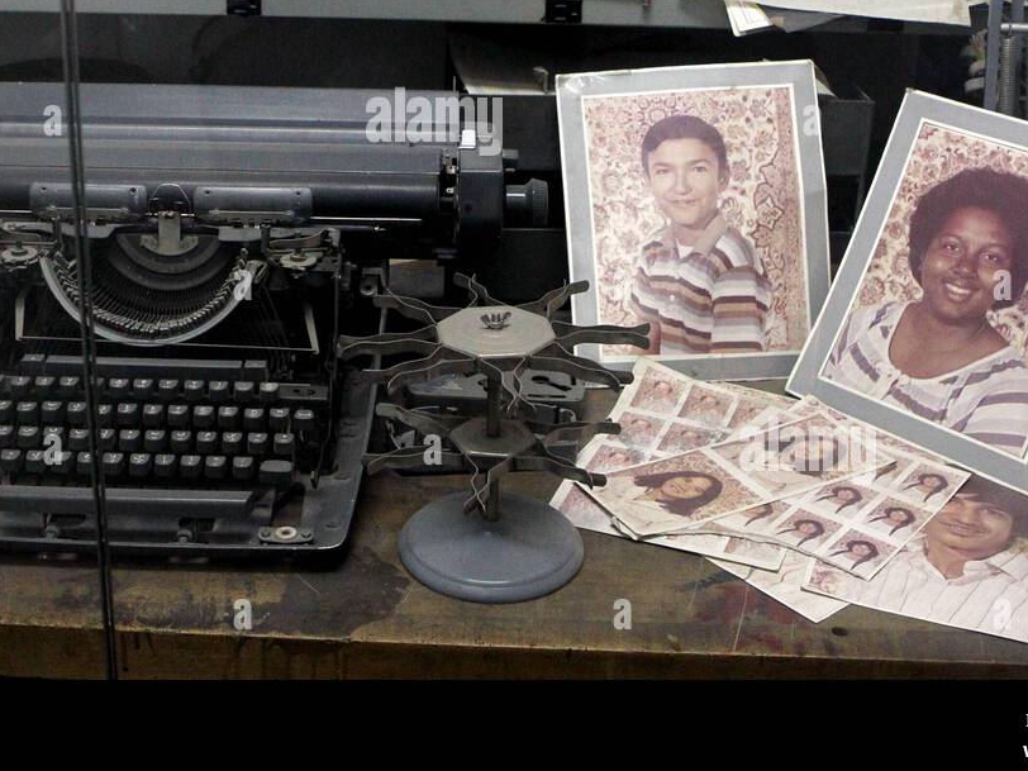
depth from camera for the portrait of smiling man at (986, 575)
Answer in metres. From where the picture was taken, the portrait of smiling man at (986, 575) is about 1.5 metres away.
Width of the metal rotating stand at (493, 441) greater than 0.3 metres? No
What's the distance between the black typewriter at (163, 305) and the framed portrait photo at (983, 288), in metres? The black typewriter at (163, 305) and the framed portrait photo at (983, 288) are 0.6 metres apart.
